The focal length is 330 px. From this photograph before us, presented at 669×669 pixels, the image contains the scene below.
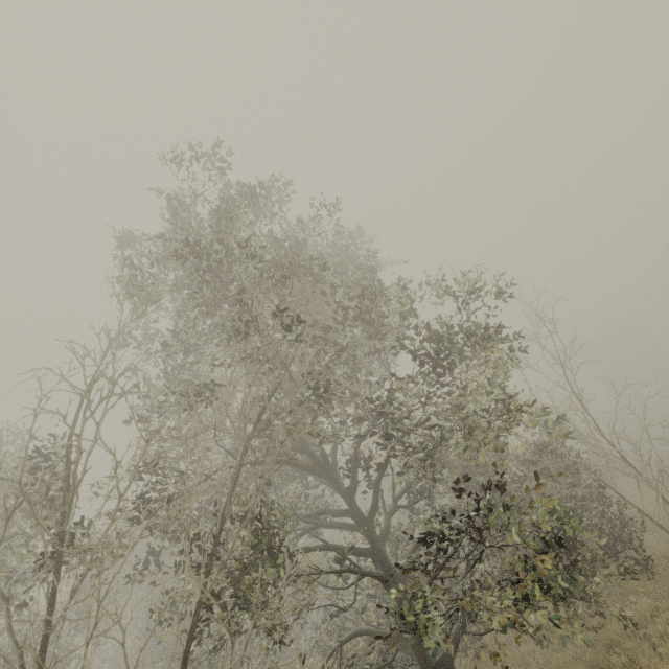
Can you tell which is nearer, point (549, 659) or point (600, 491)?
point (549, 659)

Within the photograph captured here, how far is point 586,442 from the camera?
12.4 meters

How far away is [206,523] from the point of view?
30.6 ft

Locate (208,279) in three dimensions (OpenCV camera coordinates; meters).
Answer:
(-2.56, -1.12, 6.80)

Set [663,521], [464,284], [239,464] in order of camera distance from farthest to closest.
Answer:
[663,521] → [464,284] → [239,464]

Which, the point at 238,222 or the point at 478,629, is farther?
the point at 478,629

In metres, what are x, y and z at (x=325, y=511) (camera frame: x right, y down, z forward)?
(-0.25, 5.02, 9.47)

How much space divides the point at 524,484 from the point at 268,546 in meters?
10.2

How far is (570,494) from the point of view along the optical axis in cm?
1138

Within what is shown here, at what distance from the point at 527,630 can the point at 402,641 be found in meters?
2.68

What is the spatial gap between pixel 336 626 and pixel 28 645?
568 inches

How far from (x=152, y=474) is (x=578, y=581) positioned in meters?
8.70

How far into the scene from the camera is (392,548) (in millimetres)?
13688

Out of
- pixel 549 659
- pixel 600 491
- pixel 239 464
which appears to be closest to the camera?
pixel 239 464

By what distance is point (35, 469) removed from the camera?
630 cm

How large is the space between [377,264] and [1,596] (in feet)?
36.8

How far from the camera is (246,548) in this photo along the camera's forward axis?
19.3 feet

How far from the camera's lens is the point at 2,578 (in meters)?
8.38

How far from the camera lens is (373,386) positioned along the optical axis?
318 inches

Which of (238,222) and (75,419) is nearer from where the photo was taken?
(75,419)

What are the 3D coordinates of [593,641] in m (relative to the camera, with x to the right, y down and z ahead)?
(6.97, 8.26, 9.01)

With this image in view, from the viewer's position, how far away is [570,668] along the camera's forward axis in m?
8.16

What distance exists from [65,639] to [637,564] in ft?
60.7
